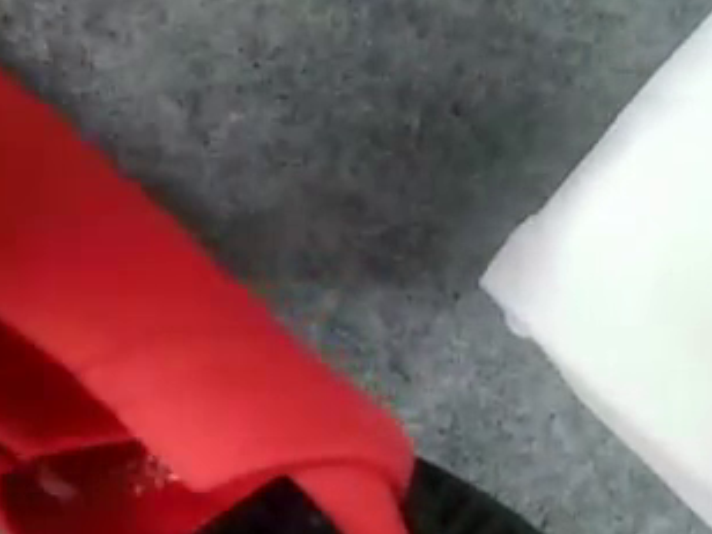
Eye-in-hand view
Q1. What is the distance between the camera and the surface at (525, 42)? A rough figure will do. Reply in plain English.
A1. 17 cm from the camera.

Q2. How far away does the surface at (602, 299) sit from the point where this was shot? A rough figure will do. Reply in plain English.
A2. That's 13 cm.

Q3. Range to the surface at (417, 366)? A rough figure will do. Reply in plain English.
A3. That's 19 cm.

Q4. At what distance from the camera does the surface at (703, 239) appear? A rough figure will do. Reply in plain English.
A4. It's roughly 13 cm from the lens.

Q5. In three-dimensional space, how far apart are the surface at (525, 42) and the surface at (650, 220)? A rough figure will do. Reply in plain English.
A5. My estimate is 5 cm.

